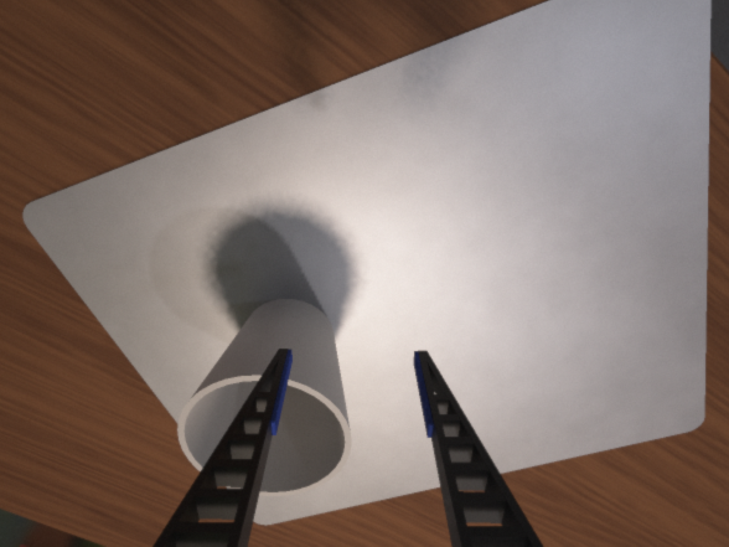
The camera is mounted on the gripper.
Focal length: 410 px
Prompt: How deep is pixel [71, 215] relative to the fingertips, in the gripper's pointing direction? A rough figure will do. Spell it out.
Response: ten centimetres

Prompt: To aim straight at the cup seen at [303, 418], how far up or down in the tool frame should the gripper travel? A rough figure will do. Spell it out.
Response: ten centimetres down

Prompt: How far past the fingertips, in the pointing direction, is the cup seen at [303, 418]? A rough figure will do. Spell it out.
Response: seven centimetres

Prompt: Relative to the claw's center line in the wrist camera, how far up or down is pixel [611, 505]? A rough figure will do. Spell it out.
Response: twenty-three centimetres down

Prompt: What's the approach-axis offset to pixel [39, 308] from the fingertips? A rough figure will do. Spell it out.
Response: ten centimetres

Prompt: What two moves in the plane normal to the approach direction would put the TCP in line with pixel [71, 215]? A rough figure will do. Spell it out.
Response: fifteen centimetres left, one centimetre up

